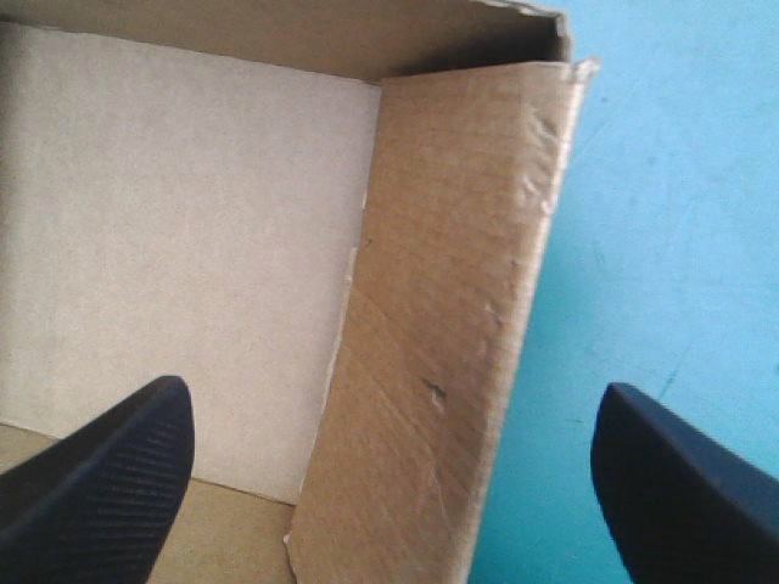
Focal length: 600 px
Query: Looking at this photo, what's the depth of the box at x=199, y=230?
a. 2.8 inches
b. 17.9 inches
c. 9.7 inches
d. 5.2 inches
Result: c
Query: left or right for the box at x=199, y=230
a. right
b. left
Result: b
